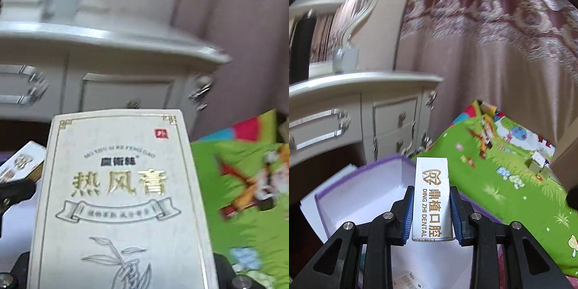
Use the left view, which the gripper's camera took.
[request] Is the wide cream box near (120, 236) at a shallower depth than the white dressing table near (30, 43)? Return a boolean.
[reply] true
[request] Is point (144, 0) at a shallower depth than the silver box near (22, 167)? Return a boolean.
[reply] false
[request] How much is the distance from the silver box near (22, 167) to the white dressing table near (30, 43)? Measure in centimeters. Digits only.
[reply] 32.1
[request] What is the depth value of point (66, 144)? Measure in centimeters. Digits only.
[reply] 9.4
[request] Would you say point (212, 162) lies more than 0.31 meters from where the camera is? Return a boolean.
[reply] true
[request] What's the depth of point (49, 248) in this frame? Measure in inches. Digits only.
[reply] 2.8
